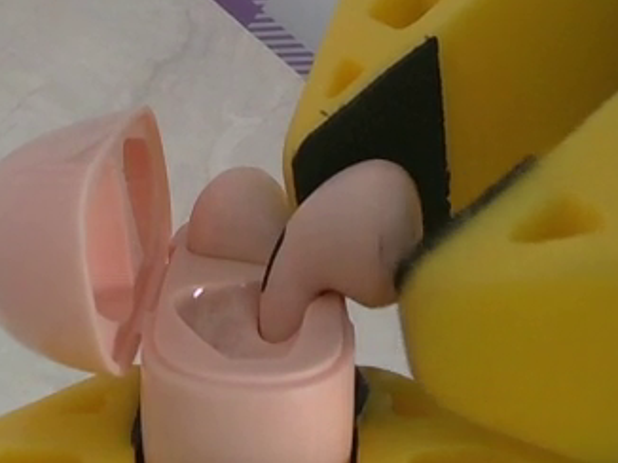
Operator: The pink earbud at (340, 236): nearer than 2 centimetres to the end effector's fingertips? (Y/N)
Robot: N
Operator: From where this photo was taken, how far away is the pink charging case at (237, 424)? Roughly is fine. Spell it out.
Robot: six centimetres
